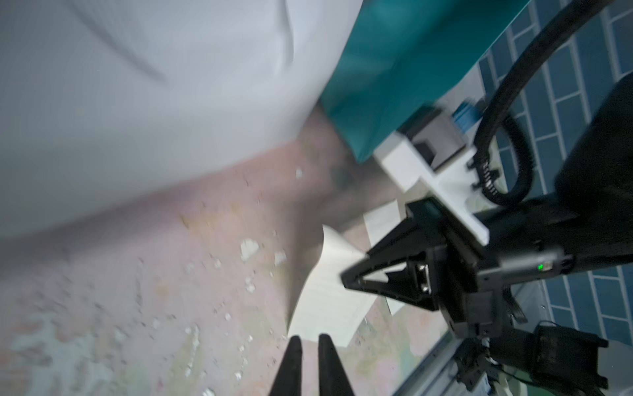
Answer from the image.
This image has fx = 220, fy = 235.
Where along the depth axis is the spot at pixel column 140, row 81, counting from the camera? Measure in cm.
9.7 centimetres

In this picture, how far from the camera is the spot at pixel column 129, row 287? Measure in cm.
17.8 centimetres

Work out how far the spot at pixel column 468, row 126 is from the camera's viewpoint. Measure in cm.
15.2 centimetres

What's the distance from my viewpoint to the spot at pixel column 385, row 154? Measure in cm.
15.0 centimetres

